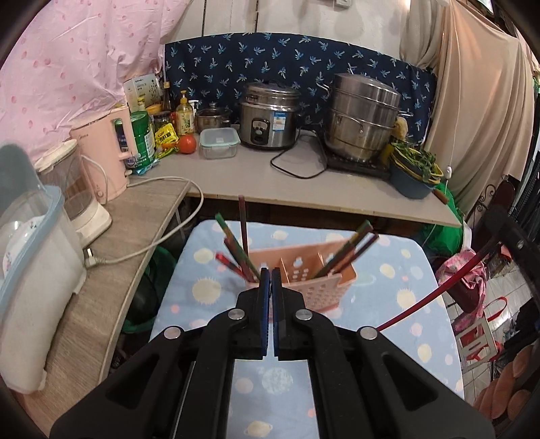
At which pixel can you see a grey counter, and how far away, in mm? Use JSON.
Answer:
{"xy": [257, 176], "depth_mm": 668}

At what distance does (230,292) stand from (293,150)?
2.152ft

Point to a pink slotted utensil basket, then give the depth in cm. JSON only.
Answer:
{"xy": [324, 290], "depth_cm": 30.5}

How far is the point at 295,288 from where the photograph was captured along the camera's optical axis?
276mm

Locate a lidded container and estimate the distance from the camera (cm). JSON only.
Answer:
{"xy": [218, 144], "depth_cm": 68.8}

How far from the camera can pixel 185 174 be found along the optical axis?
64.4 centimetres

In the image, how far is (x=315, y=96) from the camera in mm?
900

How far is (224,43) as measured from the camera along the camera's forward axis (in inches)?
27.96

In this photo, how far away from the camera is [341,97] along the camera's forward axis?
24.01 inches

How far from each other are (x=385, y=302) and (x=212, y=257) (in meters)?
0.413

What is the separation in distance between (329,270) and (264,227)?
10.86 inches

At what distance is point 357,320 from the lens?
0.360 metres

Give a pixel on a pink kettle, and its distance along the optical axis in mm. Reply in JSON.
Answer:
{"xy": [105, 152], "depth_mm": 403}

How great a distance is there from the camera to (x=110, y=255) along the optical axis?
34.3 cm

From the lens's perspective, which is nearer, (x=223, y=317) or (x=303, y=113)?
(x=223, y=317)

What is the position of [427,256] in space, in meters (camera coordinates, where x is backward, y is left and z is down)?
(-0.866, -0.842, 0.202)

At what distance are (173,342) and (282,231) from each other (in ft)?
1.596

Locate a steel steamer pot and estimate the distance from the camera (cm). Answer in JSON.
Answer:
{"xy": [363, 118], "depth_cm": 60.4}

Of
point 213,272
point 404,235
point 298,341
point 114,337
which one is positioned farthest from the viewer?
point 404,235

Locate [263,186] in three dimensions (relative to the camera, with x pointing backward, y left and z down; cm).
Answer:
(-62.3, 2.2, -9.7)

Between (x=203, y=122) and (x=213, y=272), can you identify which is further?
(x=203, y=122)

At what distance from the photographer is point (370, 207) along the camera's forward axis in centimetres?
60.6

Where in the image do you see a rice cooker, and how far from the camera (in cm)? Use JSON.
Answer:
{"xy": [268, 118], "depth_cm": 70.8}
